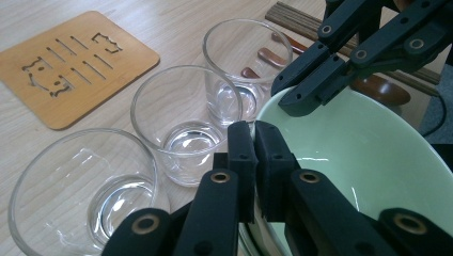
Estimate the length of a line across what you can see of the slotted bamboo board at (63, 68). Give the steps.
Physical size ≈ 14.1 cm
Edges: (20, 99), (121, 28)
Apparent size = √((121 - 20)² + (99 - 28)²) = 123 px
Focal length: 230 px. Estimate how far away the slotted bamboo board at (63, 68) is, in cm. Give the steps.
Depth = focal length · physical size / apparent size = 230 · 14.1 / 123 = 26.4 cm
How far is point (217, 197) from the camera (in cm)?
6.2
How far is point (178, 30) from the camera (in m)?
0.315
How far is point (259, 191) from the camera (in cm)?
8.3
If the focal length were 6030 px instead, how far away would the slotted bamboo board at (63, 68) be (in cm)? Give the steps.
Depth = focal length · physical size / apparent size = 6030 · 14.1 / 123 = 691.2 cm
